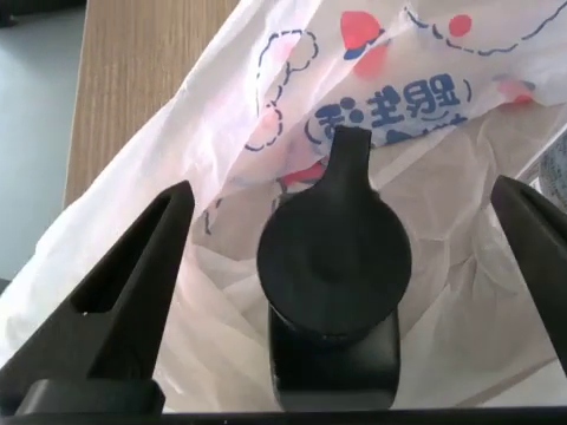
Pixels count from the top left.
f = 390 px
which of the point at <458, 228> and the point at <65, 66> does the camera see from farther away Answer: The point at <65, 66>
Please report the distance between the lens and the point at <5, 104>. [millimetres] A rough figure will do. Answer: Approx. 1240 millimeters
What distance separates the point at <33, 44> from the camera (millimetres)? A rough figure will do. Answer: Approx. 1323 millimeters
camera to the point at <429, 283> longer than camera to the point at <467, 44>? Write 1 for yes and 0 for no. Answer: 0
